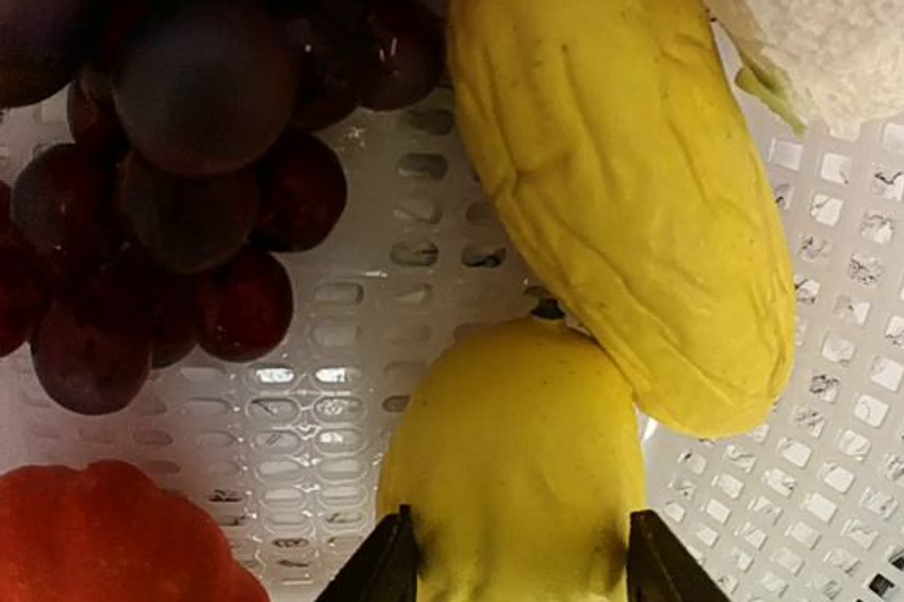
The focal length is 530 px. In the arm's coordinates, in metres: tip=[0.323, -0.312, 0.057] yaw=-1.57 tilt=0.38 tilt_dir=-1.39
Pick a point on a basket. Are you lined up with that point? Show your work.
Basket: at (851, 514)
Spot straight below the gripper: (520, 537)
Error right in the picture ≈ 0.082 m
Error up in the picture ≈ -0.018 m, ignoring height (the point only appears above the landing spot because of the viewpoint)
Picture right, in the arm's axes = (cos(yaw), sin(yaw)) = (cos(-1.57), sin(-1.57)) = (0.001, -1.000)
Picture up, in the arm's axes = (-sin(yaw), cos(yaw)) = (1.000, 0.001)
Move = error right × picture right + error up × picture up = 0.082 × (0.001, -1.000) + (-0.018) × (1.000, 0.001) = (-0.018, -0.082) m
Target = tip + move = (0.323, -0.312) + (-0.018, -0.082) = (0.305, -0.394) m
Distance to move = √((-0.018)² + (-0.082)²) = 0.084 m
Lined up (within 0.02 m)? 0.084 ≥ 0.02, so no
